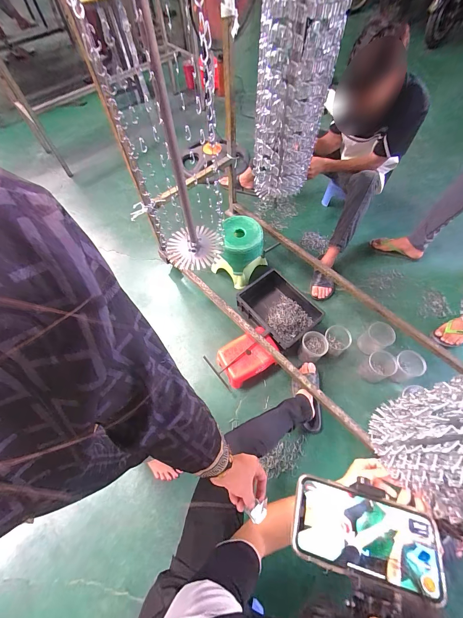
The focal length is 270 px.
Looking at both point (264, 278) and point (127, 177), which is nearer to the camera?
point (264, 278)

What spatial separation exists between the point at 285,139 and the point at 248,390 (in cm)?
100.6

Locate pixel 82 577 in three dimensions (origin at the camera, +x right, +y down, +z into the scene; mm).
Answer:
(-508, 914, 919)

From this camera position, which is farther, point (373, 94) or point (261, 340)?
point (373, 94)

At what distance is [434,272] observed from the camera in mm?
1496

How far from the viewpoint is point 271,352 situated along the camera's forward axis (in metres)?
1.078

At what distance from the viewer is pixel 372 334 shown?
1.204 m

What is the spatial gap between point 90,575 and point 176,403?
1.084 m

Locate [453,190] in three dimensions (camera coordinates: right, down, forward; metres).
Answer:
(1.087, -0.582, 1.326)

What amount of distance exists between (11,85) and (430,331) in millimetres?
2518

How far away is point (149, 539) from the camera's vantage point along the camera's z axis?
96.4 cm

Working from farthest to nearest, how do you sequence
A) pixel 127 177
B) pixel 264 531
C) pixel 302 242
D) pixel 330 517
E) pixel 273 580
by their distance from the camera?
pixel 127 177
pixel 302 242
pixel 273 580
pixel 264 531
pixel 330 517

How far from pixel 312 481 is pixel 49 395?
0.984 ft

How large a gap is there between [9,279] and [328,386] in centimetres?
125.8

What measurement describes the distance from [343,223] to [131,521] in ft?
5.031

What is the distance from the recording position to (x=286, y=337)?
1.278 meters

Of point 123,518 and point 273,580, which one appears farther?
point 123,518

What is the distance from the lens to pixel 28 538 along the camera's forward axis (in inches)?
39.48

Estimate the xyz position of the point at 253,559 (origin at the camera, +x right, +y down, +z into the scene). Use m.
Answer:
(0.044, 0.486, 0.525)

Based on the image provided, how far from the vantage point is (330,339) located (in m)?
1.217

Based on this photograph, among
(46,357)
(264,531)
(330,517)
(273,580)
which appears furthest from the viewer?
(273,580)

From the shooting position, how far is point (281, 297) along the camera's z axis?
4.492 ft

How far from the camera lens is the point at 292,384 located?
3.832 ft
